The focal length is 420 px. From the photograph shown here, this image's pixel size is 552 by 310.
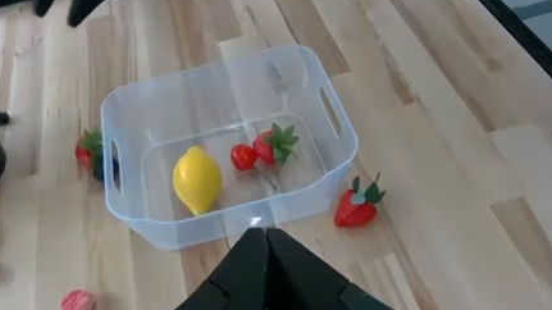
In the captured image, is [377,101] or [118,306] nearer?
[118,306]

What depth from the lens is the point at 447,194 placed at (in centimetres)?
37.5

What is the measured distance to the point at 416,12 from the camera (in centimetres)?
51.6

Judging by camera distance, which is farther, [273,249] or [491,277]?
[491,277]

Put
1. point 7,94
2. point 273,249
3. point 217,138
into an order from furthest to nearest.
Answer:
point 7,94 > point 217,138 > point 273,249

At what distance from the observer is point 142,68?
487 mm

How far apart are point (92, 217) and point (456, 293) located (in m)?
0.318

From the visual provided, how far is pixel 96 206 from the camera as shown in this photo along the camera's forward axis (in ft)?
1.249

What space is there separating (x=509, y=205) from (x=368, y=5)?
28.9 cm

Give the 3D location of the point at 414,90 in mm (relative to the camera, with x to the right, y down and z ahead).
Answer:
(140, -66, 446)

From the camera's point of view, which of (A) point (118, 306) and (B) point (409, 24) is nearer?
(A) point (118, 306)

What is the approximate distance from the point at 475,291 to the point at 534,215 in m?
0.088

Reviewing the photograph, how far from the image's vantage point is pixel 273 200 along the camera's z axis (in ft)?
1.076

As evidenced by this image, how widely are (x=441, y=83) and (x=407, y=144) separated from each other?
0.286ft

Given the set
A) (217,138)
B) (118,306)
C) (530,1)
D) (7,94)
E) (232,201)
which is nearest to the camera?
(118,306)

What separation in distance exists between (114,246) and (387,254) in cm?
23.6

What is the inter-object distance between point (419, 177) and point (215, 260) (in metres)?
0.196

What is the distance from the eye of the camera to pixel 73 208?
0.380 meters

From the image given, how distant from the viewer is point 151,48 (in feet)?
1.665

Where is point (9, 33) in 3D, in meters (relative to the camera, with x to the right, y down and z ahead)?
(-0.367, -0.167, 0.542)

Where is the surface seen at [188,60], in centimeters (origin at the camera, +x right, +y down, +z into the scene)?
(-10.4, -11.1, 49.0)

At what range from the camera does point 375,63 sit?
1.546 feet

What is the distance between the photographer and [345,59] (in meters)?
0.477
